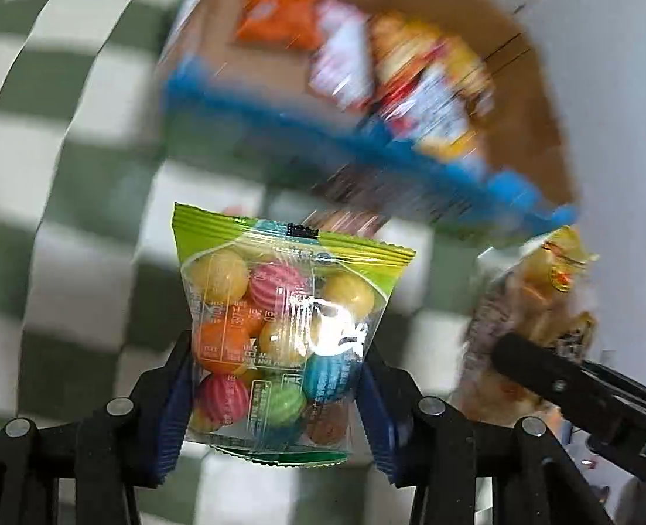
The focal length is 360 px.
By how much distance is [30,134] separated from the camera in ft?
0.614

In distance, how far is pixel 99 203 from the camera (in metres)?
0.211

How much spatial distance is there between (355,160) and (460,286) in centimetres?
19.3

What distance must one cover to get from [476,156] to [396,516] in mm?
385

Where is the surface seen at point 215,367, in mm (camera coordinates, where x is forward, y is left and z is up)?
(104, 32, -32)

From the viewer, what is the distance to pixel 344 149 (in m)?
0.199

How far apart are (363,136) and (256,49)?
16.4 cm

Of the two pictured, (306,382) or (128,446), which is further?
(306,382)

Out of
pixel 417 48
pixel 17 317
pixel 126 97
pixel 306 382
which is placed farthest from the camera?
pixel 417 48

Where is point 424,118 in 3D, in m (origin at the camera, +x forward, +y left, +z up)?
(0.308, -0.098, 0.131)

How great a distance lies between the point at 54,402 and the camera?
0.621ft

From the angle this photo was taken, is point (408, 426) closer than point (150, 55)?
Yes

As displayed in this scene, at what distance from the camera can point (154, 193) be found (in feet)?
0.749

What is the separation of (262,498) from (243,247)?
254 mm

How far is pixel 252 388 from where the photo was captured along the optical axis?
104mm

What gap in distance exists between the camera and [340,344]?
0.360 feet

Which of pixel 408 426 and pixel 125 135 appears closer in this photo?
pixel 408 426

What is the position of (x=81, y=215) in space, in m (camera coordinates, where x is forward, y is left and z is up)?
(0.205, 0.163, 0.031)

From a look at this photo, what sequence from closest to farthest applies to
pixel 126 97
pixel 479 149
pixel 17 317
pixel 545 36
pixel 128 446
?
pixel 128 446
pixel 17 317
pixel 126 97
pixel 479 149
pixel 545 36

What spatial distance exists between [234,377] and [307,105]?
0.807ft

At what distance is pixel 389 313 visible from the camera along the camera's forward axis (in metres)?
0.304

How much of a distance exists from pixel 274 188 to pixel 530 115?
285 mm

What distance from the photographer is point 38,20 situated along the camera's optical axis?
0.183 m
